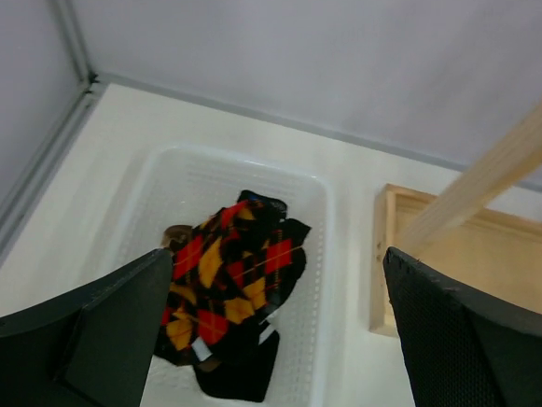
Estimate depth: point (338,320). Give it in centimetres. 52.8 centimetres
Quick one: depth of point (137,29) in centimetres? 61.7 centimetres
Tell me if point (474,202) is nearer to the camera than 60 centimetres. yes
how far away is point (185,318) from point (395,296)
Give it in centimetres. 32.4 centimetres
What's the as-the-crow-flies distance from point (137,29) to point (474,202) in centimetres? 57.8 centimetres
Camera distance of point (185,318) in centimetres? 40.8 centimetres
Less than 30 centimetres between the lens and point (395,296)? yes
Guess how far point (348,333) is from the lens. Give it in centimetres. 52.1 centimetres
